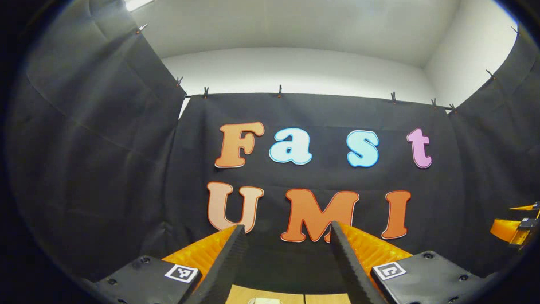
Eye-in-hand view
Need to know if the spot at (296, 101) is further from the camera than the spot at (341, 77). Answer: No
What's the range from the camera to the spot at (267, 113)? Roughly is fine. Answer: 82 cm
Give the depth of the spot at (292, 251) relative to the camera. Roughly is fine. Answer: 61 cm
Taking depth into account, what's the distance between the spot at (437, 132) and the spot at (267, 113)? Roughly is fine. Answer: 82 cm
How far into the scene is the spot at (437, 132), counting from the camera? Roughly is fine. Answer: 57 cm
